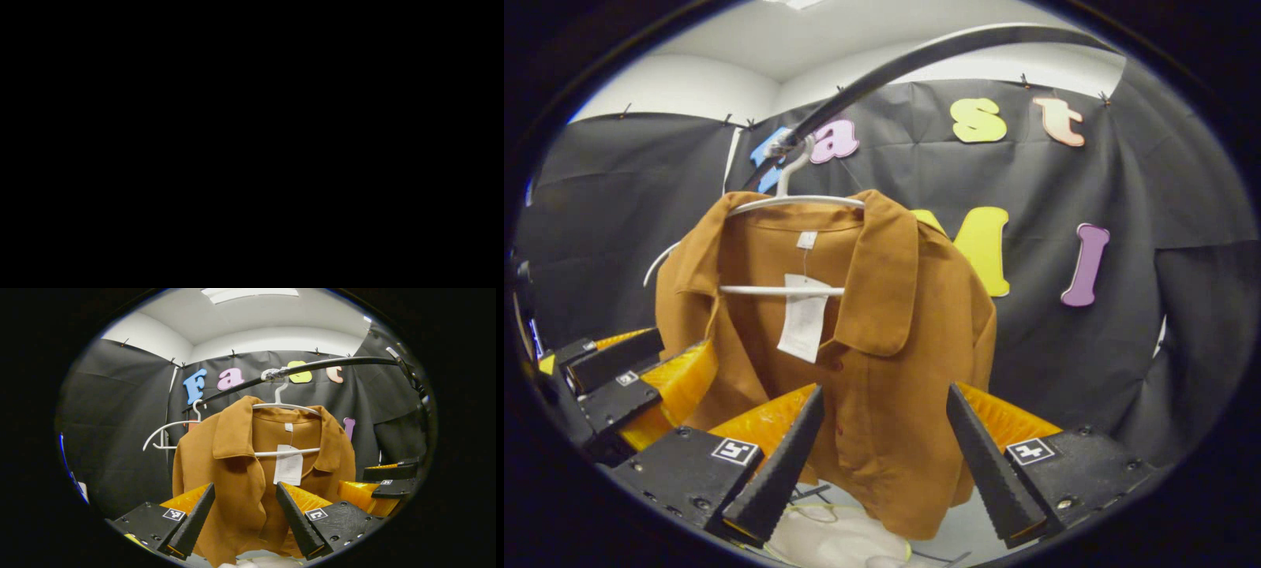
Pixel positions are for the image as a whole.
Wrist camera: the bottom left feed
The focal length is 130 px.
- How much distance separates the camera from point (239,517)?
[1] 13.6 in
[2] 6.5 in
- [2]
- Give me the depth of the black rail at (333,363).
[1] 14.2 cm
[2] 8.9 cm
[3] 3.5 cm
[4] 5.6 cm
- [1]
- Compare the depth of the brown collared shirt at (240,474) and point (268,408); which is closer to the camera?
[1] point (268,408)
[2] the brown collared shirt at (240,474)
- [2]
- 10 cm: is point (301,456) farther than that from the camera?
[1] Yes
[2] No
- [1]
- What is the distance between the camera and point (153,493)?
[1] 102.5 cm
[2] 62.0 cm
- [2]
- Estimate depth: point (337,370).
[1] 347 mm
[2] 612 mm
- [2]
